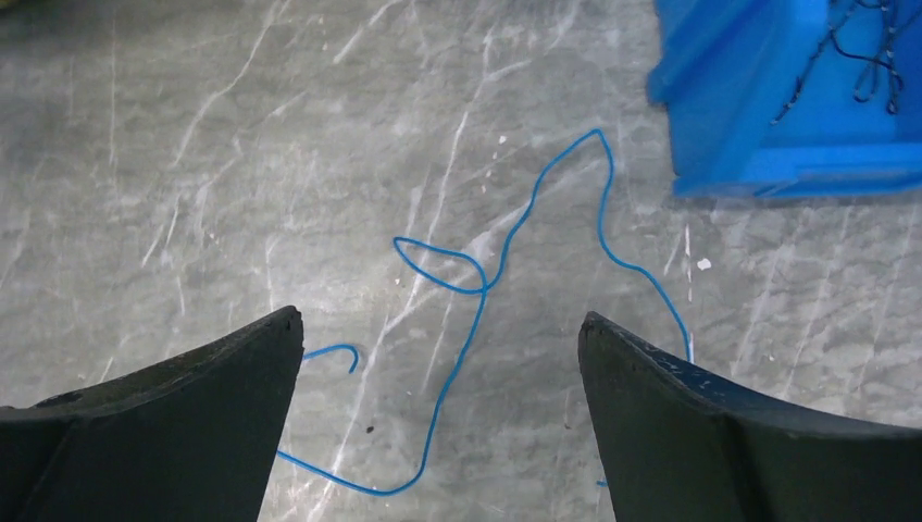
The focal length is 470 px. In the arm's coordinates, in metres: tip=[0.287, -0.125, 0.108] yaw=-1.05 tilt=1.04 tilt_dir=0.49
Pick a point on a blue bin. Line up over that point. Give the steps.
Blue bin: at (839, 149)
Going straight down, the gripper lands at: (438, 324)
Error right in the image ≈ 0.174 m
Error up in the image ≈ 0.076 m
Image right, in the arm's axes = (cos(yaw), sin(yaw)) = (cos(-1.05), sin(-1.05)) = (0.498, -0.867)
Image up, in the arm's axes = (-sin(yaw), cos(yaw)) = (0.867, 0.498)
Move = error right * image right + error up * image up = 0.174 * (0.498, -0.867) + 0.076 * (0.867, 0.498) = (0.153, -0.113) m
Goal = tip + move = (0.287, -0.125) + (0.153, -0.113) = (0.440, -0.238) m
Distance to move = sqrt(0.153^2 + (-0.113)^2) = 0.190 m
Lined up already (within 0.02 m)? 0.190 >= 0.02, so no
